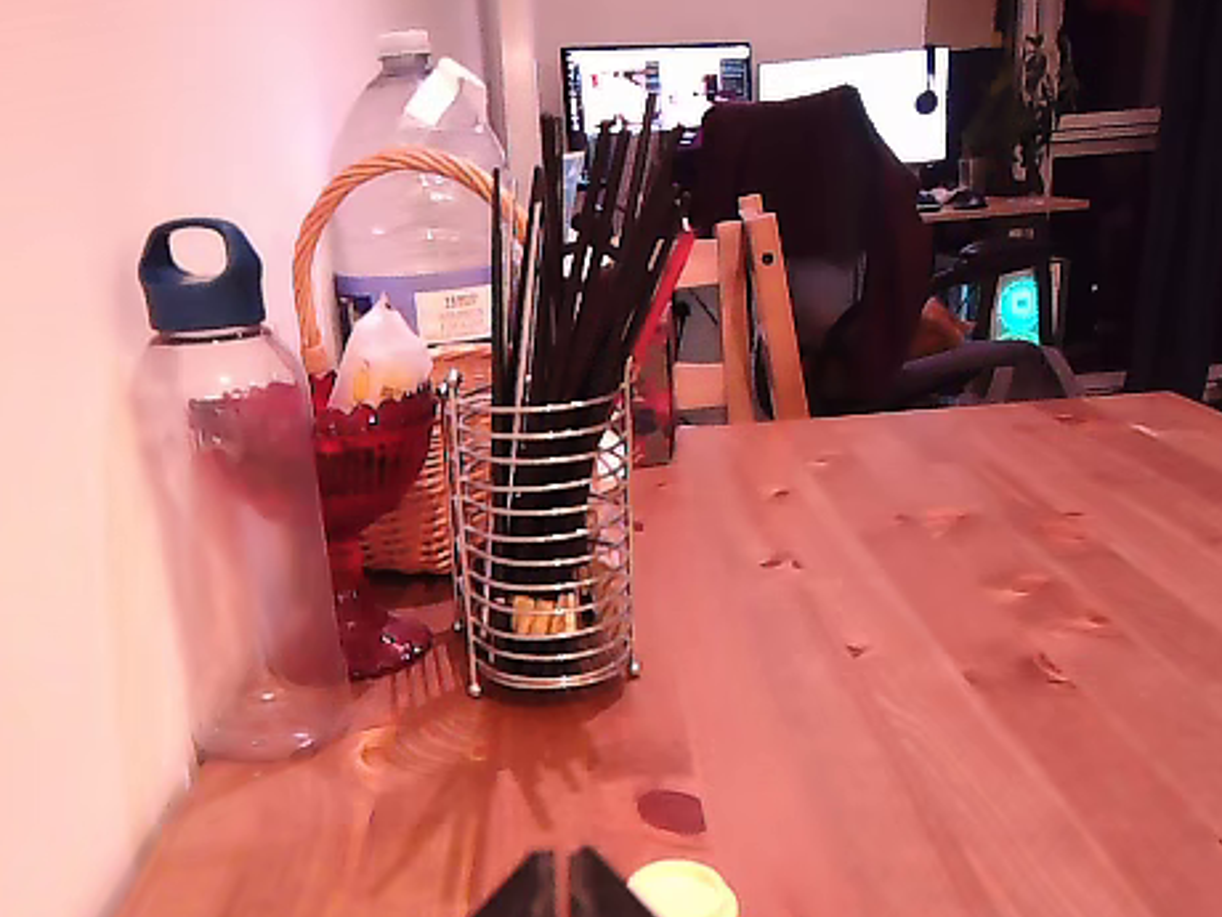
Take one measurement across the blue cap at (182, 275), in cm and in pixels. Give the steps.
Physical size ≈ 5.0 cm
Edges: (139, 278), (261, 270)
Size in the image = sqrt((261 - 139)^2 + (278 - 270)^2) = 122 px
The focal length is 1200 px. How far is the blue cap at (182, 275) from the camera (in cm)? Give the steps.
Depth = focal length * physical size / size in the image = 1200 * 5.0 / 122 = 49.2 cm
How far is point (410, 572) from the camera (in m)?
0.794
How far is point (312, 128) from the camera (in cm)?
84.2
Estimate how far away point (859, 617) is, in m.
0.689
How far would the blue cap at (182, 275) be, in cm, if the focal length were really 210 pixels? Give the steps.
Depth = focal length * physical size / size in the image = 210 * 5.0 / 122 = 8.6 cm
